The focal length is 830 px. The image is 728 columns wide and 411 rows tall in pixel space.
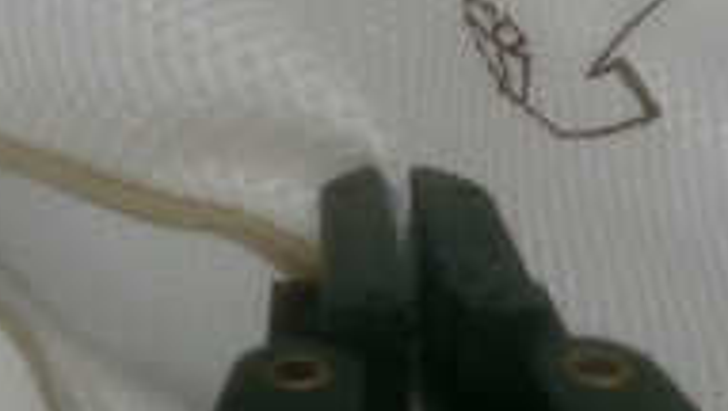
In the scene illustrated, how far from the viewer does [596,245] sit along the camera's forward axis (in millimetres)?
185

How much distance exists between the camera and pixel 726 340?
0.592 feet

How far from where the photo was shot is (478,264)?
8.5cm

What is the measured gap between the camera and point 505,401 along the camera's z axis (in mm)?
78

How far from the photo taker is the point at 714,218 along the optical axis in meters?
0.189

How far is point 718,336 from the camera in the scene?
0.593ft

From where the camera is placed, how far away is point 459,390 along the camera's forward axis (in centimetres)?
7.9

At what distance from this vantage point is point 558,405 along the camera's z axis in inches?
2.68

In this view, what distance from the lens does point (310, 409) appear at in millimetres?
67
